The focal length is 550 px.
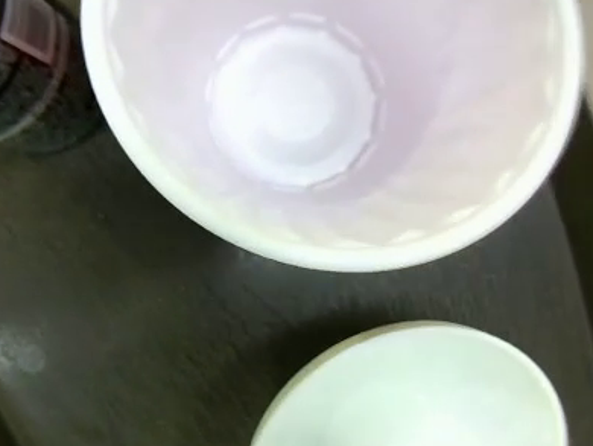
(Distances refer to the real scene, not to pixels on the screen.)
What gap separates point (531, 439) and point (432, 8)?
0.449 feet

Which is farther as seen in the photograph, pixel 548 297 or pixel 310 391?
pixel 548 297

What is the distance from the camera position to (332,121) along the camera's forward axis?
0.653 ft

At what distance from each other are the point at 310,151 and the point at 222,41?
0.05m

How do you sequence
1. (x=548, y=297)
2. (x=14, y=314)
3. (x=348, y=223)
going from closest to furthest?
(x=348, y=223) → (x=14, y=314) → (x=548, y=297)

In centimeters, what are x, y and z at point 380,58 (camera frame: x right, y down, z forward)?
(3.1, -5.9, 19.1)

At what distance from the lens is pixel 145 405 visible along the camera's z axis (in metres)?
0.20

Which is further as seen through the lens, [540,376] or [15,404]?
[15,404]

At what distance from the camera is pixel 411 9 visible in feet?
0.49

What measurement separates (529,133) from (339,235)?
44 mm

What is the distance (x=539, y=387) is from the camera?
0.16 meters

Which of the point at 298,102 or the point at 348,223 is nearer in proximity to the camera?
the point at 348,223

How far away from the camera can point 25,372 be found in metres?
0.20

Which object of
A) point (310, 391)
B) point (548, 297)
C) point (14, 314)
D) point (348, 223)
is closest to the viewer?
point (348, 223)

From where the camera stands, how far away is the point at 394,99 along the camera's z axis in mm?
189

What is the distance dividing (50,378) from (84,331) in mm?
26

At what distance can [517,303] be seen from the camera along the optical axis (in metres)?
0.22

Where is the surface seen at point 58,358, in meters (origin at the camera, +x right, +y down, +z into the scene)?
(-0.093, 0.052, 0.198)

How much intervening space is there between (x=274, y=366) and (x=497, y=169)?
0.13m

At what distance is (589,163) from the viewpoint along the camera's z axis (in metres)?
0.20

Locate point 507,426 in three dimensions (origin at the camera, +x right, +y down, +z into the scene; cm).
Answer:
(7.1, 6.5, 16.4)

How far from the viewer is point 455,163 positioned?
124mm

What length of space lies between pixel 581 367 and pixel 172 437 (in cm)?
18.2
